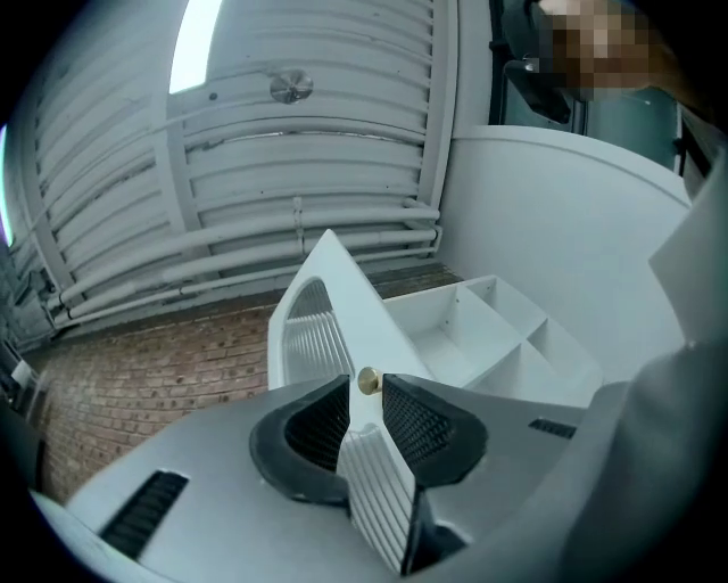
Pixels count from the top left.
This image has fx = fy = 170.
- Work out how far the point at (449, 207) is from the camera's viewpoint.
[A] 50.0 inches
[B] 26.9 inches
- [A] 50.0 inches
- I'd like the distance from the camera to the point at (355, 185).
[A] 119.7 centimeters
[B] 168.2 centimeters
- [A] 119.7 centimeters
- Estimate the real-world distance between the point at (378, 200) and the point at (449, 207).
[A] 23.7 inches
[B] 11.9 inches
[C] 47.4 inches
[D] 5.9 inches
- [A] 23.7 inches
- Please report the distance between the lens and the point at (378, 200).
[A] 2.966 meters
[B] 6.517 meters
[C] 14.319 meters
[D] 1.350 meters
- [D] 1.350 meters
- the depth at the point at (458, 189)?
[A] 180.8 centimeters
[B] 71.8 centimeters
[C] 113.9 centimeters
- [C] 113.9 centimeters
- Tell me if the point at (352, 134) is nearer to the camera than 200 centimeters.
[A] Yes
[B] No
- [A] Yes
